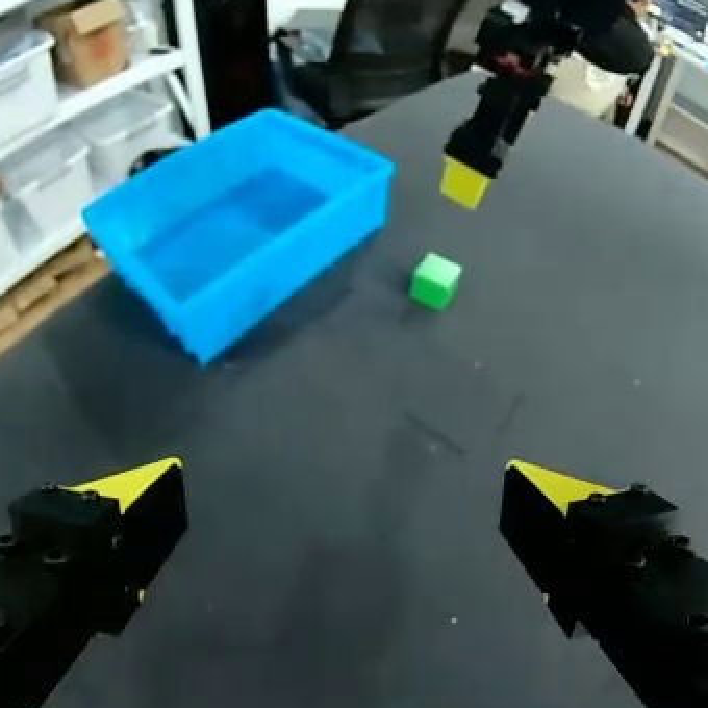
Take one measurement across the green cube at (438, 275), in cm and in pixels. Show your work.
Real span ≈ 4.3 cm
Endpoints: (424, 305), (447, 258)
Span in the image = √((447 - 424)² + (305 - 258)²) = 52 px
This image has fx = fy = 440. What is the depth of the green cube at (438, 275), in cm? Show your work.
Depth = focal length · real span / span in the image = 440 · 4.3 / 52 = 36.4 cm
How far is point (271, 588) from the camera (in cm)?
22.1
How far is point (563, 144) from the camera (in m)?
0.558
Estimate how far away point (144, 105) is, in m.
1.367
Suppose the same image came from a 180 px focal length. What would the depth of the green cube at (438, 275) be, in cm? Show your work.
Depth = focal length · real span / span in the image = 180 · 4.3 / 52 = 14.9 cm
